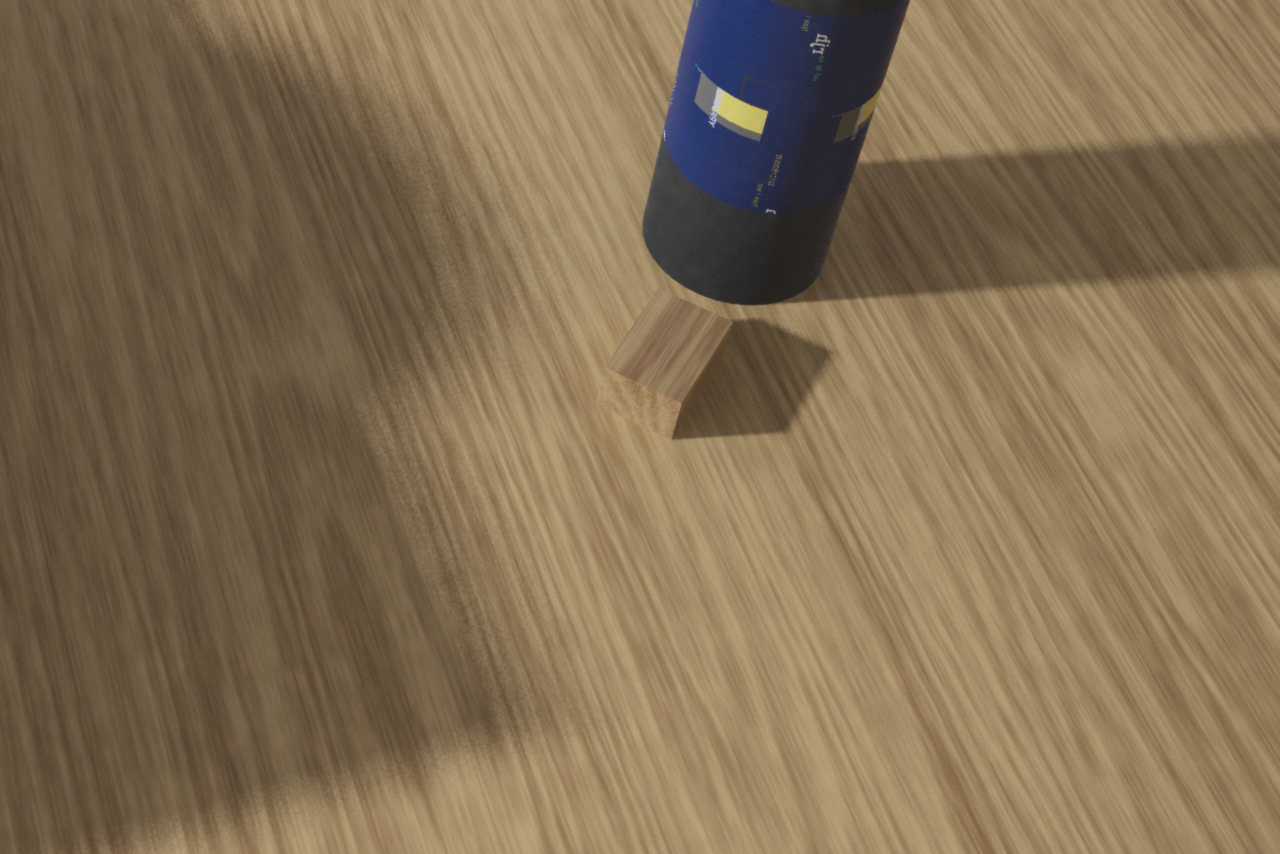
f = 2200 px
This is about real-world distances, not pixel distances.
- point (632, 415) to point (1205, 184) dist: 24 cm
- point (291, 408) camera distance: 63 cm
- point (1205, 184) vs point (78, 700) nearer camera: point (78, 700)
